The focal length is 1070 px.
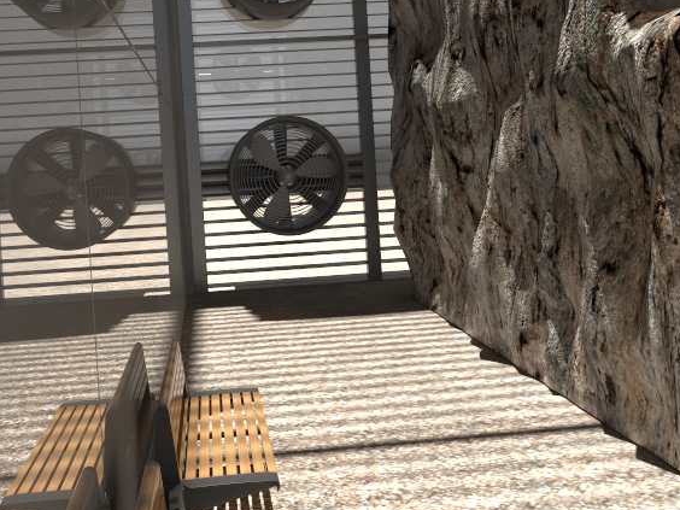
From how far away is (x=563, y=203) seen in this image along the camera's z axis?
778cm

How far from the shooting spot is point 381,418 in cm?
758

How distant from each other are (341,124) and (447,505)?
10414 millimetres

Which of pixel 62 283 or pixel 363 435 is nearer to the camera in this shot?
pixel 62 283

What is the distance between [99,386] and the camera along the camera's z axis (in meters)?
3.36

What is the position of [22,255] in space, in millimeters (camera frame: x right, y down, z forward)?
(-632, 0, 2125)

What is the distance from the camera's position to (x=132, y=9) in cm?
605

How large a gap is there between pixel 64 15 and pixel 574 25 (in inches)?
170

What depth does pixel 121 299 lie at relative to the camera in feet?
14.1

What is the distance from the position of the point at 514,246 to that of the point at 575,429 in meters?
2.29

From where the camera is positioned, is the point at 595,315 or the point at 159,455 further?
the point at 595,315

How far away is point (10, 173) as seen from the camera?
2041 mm

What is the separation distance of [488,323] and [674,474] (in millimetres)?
3685

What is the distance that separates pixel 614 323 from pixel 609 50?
5.59 feet

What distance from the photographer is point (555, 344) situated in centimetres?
803

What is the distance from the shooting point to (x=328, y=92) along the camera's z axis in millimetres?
15675

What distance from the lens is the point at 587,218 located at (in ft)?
23.3

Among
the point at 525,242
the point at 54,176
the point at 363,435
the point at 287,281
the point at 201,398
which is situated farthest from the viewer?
the point at 287,281

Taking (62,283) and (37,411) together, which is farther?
(62,283)

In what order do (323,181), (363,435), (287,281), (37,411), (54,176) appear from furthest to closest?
(287,281)
(323,181)
(363,435)
(54,176)
(37,411)

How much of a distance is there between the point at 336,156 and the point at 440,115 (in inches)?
178

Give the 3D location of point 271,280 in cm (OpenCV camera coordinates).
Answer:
(-100, 37, 1571)

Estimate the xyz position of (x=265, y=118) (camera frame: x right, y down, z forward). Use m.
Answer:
(-1.09, -2.00, 15.59)
